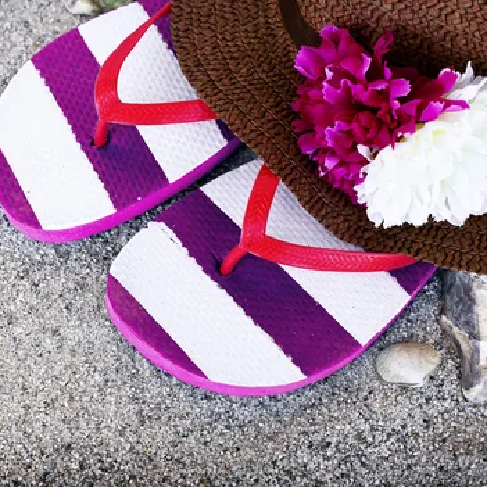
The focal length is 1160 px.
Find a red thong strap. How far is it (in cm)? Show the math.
Location: (292, 250)
Edges: (243, 224), (414, 262)
Apparent size = √((414 − 243)² + (262 − 224)²) = 175 px
Real size ≈ 7.2 cm
Depth = focal length × real size / apparent size = 1160 × 7.2 / 175 = 47.7 cm
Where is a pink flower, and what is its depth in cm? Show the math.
Location: (360, 104)
Edges: (297, 132), (448, 70)
Apparent size = √((448 − 297)² + (132 − 70)²) = 163 px
Real size ≈ 6.1 cm
Depth = focal length × real size / apparent size = 1160 × 6.1 / 163 = 43.4 cm
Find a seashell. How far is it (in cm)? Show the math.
Location: (407, 364)
Edges: (375, 368), (440, 358)
Apparent size = √((440 − 375)² + (368 − 358)²) = 66 px
Real size ≈ 2.9 cm
Depth = focal length × real size / apparent size = 1160 × 2.9 / 66 = 51.0 cm
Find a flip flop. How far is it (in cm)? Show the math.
Location: (253, 293)
Edges: (108, 282), (411, 298)
Apparent size = √((411 − 108)² + (298 − 282)²) = 303 px
Real size ≈ 13.1 cm
Depth = focal length × real size / apparent size = 1160 × 13.1 / 303 = 50.2 cm
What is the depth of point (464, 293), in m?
0.520
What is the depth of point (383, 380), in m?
0.521
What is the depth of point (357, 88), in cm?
42.5
